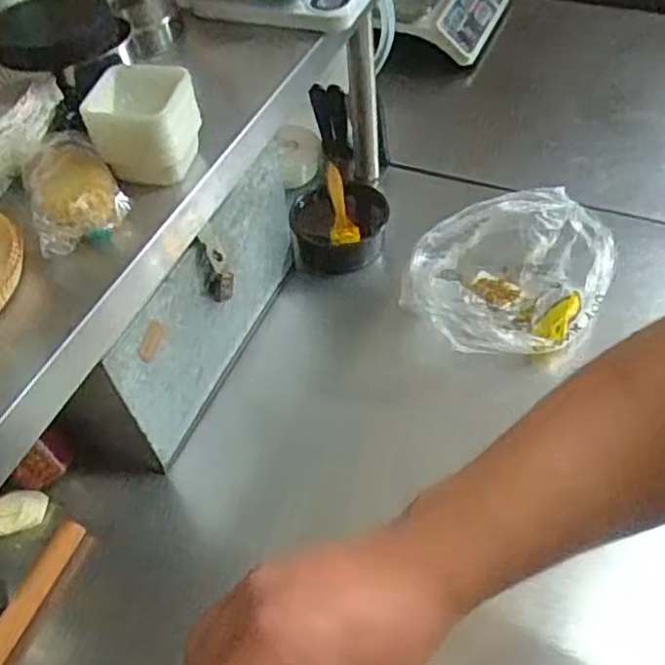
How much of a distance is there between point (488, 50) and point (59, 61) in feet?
2.835

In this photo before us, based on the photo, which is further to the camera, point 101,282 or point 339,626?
point 101,282

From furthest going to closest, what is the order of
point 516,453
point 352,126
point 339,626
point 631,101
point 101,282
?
point 631,101 > point 352,126 > point 101,282 > point 516,453 > point 339,626

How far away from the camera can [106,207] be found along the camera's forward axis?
531 mm

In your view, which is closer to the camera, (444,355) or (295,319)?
(444,355)

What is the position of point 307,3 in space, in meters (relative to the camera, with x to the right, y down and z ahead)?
(-0.027, -0.351, 0.715)

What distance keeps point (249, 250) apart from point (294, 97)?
35.1 cm

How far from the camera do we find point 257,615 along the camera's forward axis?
0.295 meters

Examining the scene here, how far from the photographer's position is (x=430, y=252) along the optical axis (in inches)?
32.58

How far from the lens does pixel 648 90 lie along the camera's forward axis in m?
1.162

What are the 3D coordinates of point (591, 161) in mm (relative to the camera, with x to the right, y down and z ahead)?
(396, -262, 1026)

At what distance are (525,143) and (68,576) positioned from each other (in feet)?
2.994

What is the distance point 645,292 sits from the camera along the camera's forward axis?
0.863 m

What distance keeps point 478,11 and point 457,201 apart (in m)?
0.425

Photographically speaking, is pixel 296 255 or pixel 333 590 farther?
pixel 296 255

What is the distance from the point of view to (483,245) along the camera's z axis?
867 mm

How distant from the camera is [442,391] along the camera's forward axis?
0.811m

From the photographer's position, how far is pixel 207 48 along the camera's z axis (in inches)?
32.67

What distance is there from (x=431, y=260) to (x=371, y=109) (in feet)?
0.966

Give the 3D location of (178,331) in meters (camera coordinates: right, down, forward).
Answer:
(-0.162, -0.002, 0.708)

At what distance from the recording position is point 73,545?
0.709 metres

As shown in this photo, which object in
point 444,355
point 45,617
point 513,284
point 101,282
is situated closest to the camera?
point 101,282

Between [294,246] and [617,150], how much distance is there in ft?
1.736
